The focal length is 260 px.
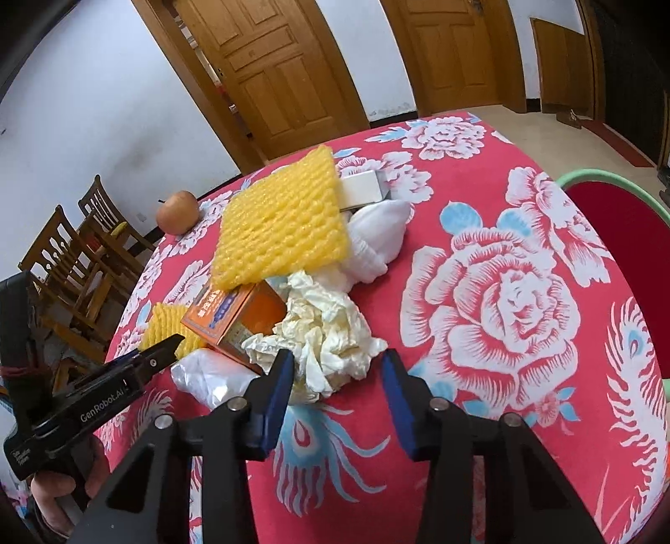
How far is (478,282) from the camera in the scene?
134 millimetres

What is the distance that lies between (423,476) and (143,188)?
2.431 meters

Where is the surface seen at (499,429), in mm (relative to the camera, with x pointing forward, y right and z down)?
(61, 52, 44)

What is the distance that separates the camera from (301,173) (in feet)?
0.442

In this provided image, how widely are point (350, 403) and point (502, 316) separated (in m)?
0.093

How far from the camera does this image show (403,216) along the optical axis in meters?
0.138

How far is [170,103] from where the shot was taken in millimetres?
1113

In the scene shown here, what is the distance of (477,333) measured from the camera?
0.388 feet

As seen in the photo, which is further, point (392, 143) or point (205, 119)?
point (205, 119)

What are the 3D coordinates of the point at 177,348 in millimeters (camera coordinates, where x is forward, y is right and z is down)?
(159, -116, 42)

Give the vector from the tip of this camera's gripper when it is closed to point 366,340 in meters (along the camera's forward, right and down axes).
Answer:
(-0.022, 0.012, -0.015)

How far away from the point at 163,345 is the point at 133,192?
2.328 meters

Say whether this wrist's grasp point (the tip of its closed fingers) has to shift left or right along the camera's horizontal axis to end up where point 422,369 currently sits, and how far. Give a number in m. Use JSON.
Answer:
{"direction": "right", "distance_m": 0.042}

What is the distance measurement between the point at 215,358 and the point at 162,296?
0.192 meters

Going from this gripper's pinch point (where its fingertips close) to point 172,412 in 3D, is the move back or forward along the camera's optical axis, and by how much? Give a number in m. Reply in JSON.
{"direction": "forward", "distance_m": 0.027}

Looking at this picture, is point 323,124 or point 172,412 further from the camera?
point 323,124

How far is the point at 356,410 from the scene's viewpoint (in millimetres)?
119

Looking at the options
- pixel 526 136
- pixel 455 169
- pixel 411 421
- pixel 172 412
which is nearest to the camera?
pixel 411 421

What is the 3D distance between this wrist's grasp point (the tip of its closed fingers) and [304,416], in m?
0.037

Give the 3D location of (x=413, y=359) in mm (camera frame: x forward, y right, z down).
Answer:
(124, 40, 35)

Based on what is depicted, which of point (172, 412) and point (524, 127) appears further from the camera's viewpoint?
point (524, 127)

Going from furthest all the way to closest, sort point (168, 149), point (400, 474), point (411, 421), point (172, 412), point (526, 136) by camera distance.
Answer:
point (168, 149) → point (526, 136) → point (172, 412) → point (400, 474) → point (411, 421)

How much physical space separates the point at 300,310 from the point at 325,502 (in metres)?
0.097

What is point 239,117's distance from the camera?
1618 millimetres

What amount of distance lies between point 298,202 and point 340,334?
68 mm

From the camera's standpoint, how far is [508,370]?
101 millimetres

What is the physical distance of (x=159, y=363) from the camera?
14.4 centimetres
